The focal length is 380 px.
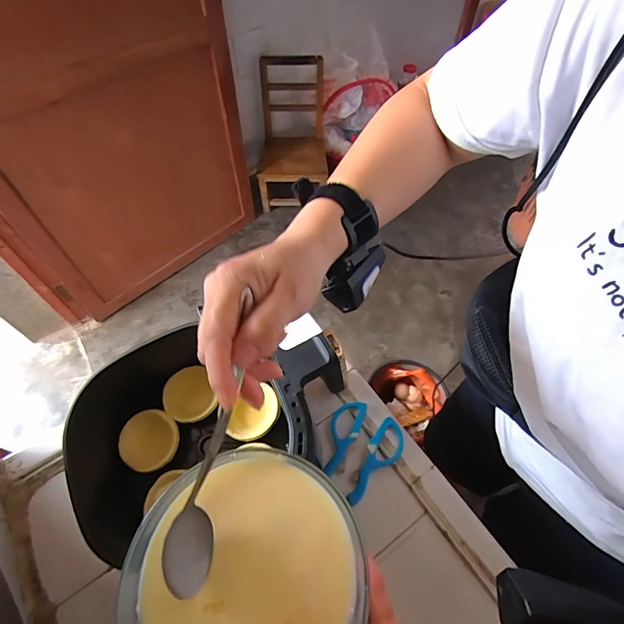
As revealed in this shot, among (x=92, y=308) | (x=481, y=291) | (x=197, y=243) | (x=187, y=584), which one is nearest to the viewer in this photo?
(x=187, y=584)

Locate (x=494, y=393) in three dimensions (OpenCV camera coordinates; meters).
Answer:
(0.191, 0.085, 0.401)

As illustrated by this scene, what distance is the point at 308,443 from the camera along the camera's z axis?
349mm

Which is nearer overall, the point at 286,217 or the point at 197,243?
the point at 197,243

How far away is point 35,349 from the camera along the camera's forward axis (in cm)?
141.8

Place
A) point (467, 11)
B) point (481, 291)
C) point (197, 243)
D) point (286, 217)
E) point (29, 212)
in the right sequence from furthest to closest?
point (467, 11)
point (286, 217)
point (197, 243)
point (29, 212)
point (481, 291)

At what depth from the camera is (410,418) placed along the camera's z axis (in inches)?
41.03

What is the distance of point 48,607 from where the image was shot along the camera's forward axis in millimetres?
388

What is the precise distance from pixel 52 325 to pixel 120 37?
102.4cm

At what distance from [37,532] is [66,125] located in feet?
3.187

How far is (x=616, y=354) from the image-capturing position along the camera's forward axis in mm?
210

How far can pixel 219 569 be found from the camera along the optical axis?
0.799 feet

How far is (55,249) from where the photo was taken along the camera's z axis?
47.53 inches

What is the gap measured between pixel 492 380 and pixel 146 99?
4.063 feet

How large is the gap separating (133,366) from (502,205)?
73.29 inches

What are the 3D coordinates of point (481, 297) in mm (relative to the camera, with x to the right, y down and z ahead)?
(190, -16, 428)

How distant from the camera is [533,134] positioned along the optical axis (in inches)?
10.79

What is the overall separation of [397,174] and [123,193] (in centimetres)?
120.6

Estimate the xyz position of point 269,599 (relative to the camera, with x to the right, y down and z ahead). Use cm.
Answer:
(-2.6, 17.8, 23.7)

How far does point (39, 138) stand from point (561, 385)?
1221 millimetres

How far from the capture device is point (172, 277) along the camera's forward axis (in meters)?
1.561

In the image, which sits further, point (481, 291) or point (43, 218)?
point (43, 218)
